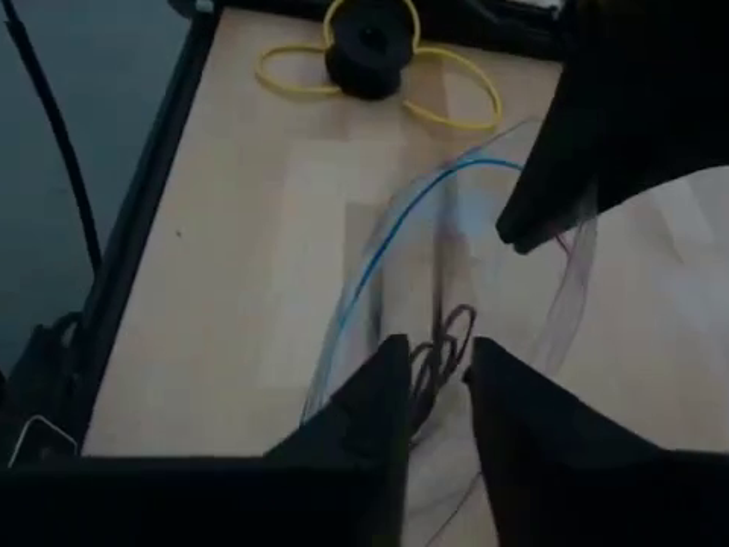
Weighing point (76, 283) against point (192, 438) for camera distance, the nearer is point (192, 438).
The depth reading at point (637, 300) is 13.1 inches.
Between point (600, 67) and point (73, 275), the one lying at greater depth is point (73, 275).
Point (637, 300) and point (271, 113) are 11.9 inches apart.
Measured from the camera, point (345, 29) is 15.5 inches away.
